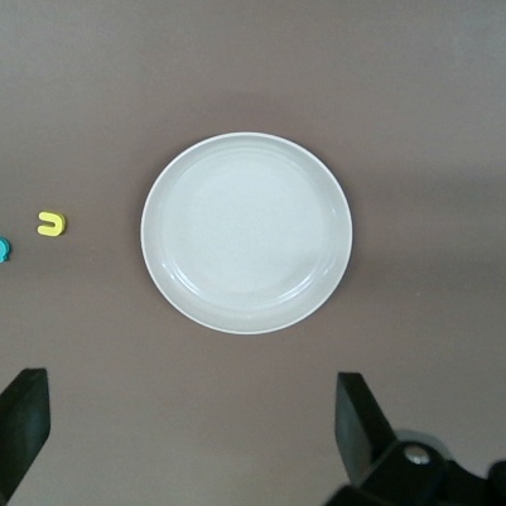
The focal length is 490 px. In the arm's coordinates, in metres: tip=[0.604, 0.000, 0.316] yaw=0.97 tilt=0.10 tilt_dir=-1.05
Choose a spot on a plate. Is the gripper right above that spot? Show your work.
Plate: at (246, 218)
Spot straight below the gripper: (229, 198)
Offset right in the image ≈ 0.017 m
Offset up in the image ≈ -0.020 m
Image right, in the arm's axes = (cos(yaw), sin(yaw)) = (cos(0.97), sin(0.97)) = (0.565, 0.825)
Image up, in the arm's axes = (-sin(yaw), cos(yaw)) = (-0.825, 0.565)
Move = offset right × image right + offset up × image up = 0.017 × (0.565, 0.825) + (-0.020) × (-0.825, 0.565) = (0.026, 0.003) m
Target = tip + move = (0.604, 0.000) + (0.026, 0.003) = (0.630, 0.003) m
Distance to move = √(0.026² + 0.003²) = 0.026 m
Lined up (within 0.02 m)? 0.026 ≥ 0.02, so no
